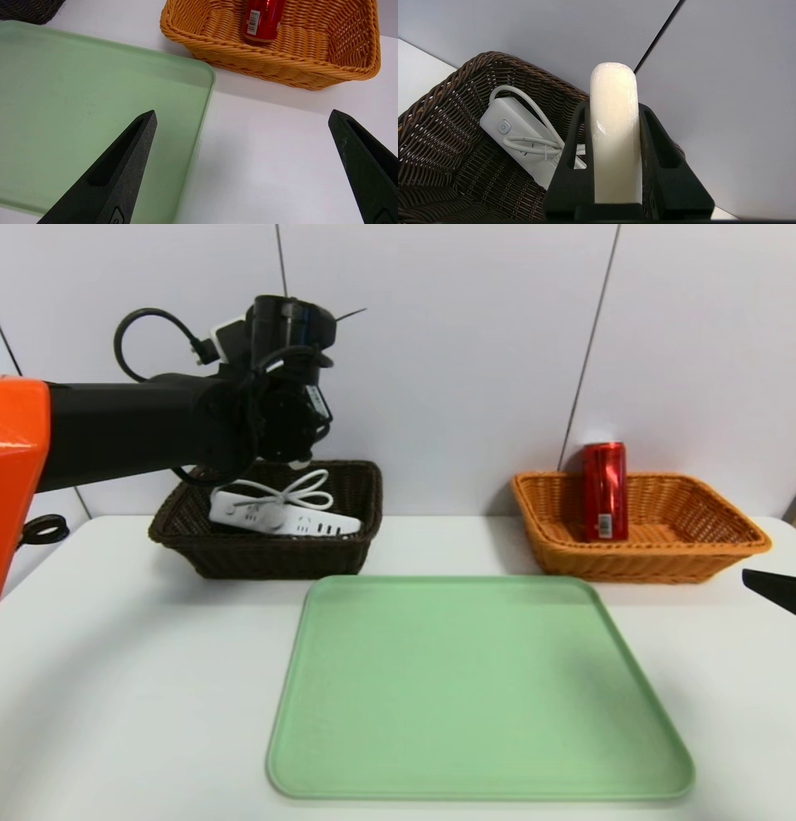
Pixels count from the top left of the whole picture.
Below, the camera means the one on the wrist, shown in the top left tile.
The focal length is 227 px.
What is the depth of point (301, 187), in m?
0.30
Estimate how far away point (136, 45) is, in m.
0.39
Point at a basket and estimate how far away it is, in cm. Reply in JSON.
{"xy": [276, 66], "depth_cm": 31.2}
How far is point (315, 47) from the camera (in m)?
0.40
